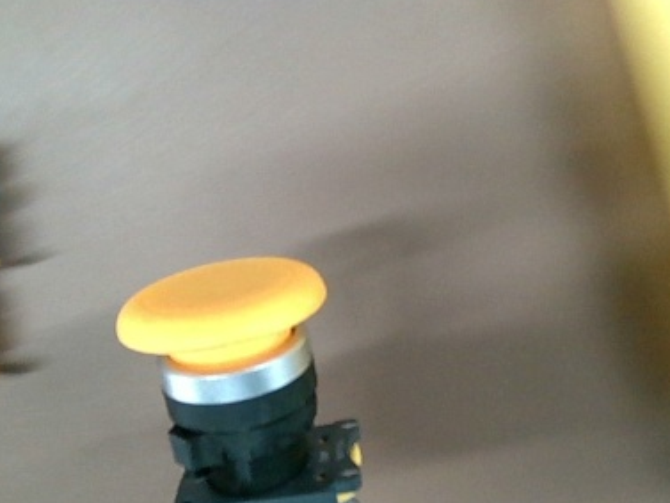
**Question:** Report the depth value at the spot at (599, 436).
**Answer:** 22.8 cm

**Question:** How far does the spot at (461, 27) lie from the point of view of this shot?
**Answer:** 20.5 cm

**Question:** How far is the spot at (370, 491) from where the picture was taken?
**Answer:** 23.4 cm

**Question:** Need depth of the spot at (350, 0) from the camera.
**Answer:** 20.5 cm

**Question:** How far is the spot at (64, 381) from where the picture was taken?
**Answer:** 22.7 cm

